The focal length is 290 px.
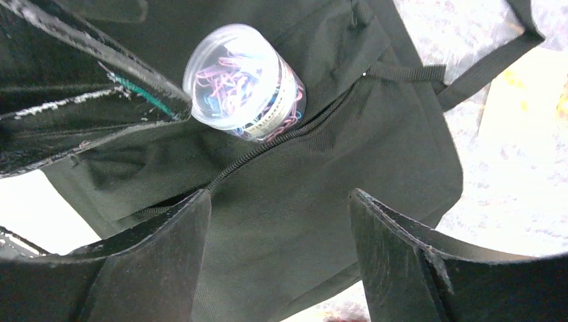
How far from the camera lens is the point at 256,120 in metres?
0.155

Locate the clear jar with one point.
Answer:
(244,80)

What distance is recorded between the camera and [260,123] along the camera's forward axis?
6.30 inches

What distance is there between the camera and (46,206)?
310 mm

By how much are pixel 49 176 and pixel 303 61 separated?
192 mm

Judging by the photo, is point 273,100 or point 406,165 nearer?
point 273,100

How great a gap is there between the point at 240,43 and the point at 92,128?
8.2 cm

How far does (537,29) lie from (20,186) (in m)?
0.583

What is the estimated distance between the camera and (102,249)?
0.075 m

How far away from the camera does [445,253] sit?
0.069 meters

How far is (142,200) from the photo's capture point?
0.578ft

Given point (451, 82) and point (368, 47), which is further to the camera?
point (451, 82)

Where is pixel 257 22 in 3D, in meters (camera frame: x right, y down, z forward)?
(-0.018, -0.102, 0.212)

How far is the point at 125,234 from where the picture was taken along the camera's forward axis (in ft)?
0.295

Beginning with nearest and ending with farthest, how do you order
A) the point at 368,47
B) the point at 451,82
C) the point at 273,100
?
the point at 273,100
the point at 368,47
the point at 451,82

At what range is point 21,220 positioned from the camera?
0.310 metres

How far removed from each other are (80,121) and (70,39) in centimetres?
3.3

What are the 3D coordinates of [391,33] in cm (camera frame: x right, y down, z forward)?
(7.5, -8.8, 19.9)
